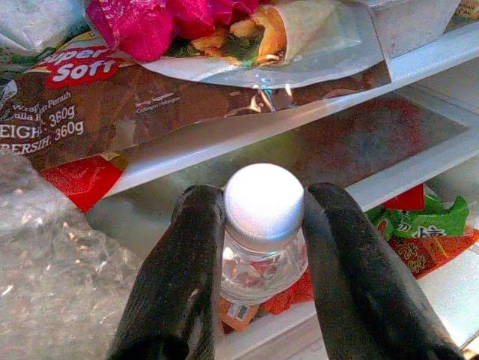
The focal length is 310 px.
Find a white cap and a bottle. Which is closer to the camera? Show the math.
White cap: pixel (263, 194), depth: about 9.6 cm
Bottle: pixel (268, 275), depth: about 13.0 cm
Comparison: 9.6 < 13.0
Closer: white cap
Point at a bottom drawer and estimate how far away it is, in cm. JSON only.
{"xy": [379, 148], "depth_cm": 39.8}
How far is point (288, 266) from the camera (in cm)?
12.8
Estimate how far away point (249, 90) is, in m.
0.139
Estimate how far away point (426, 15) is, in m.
0.192
